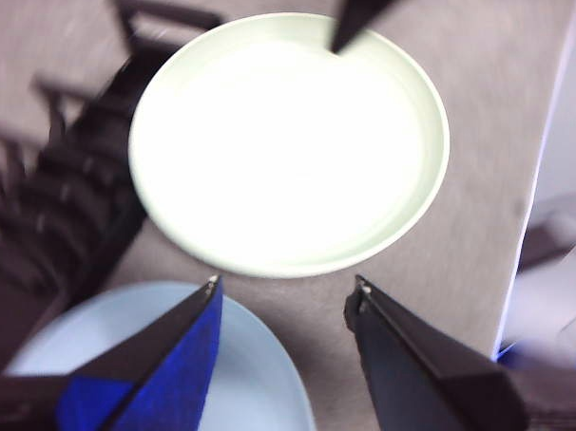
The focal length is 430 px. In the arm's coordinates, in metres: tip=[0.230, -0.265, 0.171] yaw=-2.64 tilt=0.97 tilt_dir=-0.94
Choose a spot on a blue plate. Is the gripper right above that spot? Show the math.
Blue plate: pixel (252, 379)
Spot straight below the gripper: (336, 394)
Gap right in the picture: about -0.052 m
Gap up in the picture: about 0.010 m
Picture right, in the arm's axes = (cos(yaw), sin(yaw)) = (cos(-2.64), sin(-2.64)) = (-0.877, -0.481)
Picture up, in the arm's axes = (-sin(yaw), cos(yaw)) = (0.481, -0.877)
Move = gap right * picture right + gap up * picture up = -0.052 * (-0.877, -0.481) + 0.010 * (0.481, -0.877) = (0.050, 0.016) m
Target = tip + move = (0.230, -0.265) + (0.050, 0.016) = (0.280, -0.249) m
Distance to move = sqrt(0.050^2 + 0.016^2) = 0.052 m
Lined up (within 0.02 m)? 0.052 >= 0.02, so no
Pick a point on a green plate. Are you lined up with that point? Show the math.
Green plate: pixel (290, 141)
Spot straight below the gripper: (336, 394)
Gap right in the picture: about -0.017 m
Gap up in the picture: about 0.162 m
Picture right, in the arm's axes = (cos(yaw), sin(yaw)) = (cos(-2.64), sin(-2.64)) = (-0.877, -0.481)
Picture up, in the arm's axes = (-sin(yaw), cos(yaw)) = (0.481, -0.877)
Move = gap right * picture right + gap up * picture up = -0.017 * (-0.877, -0.481) + 0.162 * (0.481, -0.877) = (0.093, -0.134) m
Target = tip + move = (0.230, -0.265) + (0.093, -0.134) = (0.323, -0.399) m
Distance to move = sqrt(0.093^2 + (-0.134)^2) = 0.163 m
Lined up (within 0.02 m)? 0.163 >= 0.02, so no
